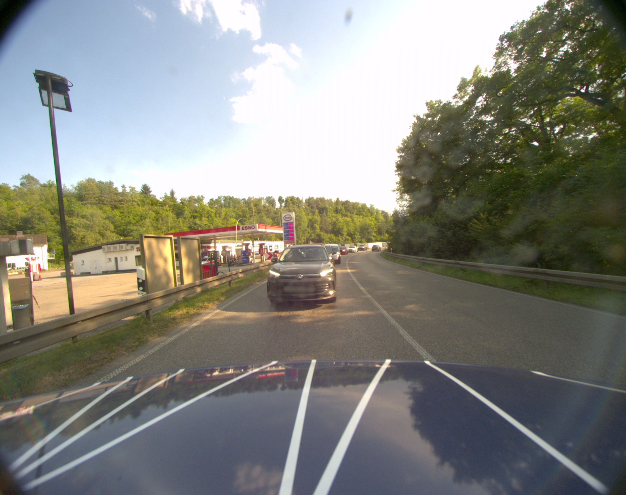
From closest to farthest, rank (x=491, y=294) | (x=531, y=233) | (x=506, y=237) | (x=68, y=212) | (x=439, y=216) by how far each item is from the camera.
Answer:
(x=491, y=294), (x=531, y=233), (x=506, y=237), (x=439, y=216), (x=68, y=212)

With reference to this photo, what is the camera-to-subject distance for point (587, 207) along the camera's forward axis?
21.8ft

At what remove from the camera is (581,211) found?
22.2 feet

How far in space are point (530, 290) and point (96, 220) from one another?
296 feet

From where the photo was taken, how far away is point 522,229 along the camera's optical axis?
405 inches

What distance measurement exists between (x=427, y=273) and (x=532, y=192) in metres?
8.37

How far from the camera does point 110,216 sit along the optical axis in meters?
76.0

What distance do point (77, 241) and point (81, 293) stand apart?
228ft

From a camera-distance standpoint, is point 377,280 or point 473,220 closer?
point 377,280

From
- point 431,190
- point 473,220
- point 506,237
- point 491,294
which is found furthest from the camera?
point 431,190

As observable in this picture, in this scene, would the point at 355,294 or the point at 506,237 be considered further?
the point at 506,237

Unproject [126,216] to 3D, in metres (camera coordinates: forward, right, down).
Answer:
(76.84, -65.56, -11.81)

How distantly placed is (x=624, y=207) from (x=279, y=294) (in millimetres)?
10183

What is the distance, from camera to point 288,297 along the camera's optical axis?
5162 mm

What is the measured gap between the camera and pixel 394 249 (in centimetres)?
2891

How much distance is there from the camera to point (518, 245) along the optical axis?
9.93m

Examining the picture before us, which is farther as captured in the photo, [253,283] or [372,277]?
[372,277]

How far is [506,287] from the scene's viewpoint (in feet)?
24.3

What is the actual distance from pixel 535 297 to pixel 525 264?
4.05 metres

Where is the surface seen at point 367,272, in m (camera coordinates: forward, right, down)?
(13.04, 3.18, 1.37)

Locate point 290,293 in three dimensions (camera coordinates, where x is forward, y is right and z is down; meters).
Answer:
(5.23, -0.56, 1.03)

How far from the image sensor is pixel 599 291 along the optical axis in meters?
5.03

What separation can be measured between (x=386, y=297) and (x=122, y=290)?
56.0 ft
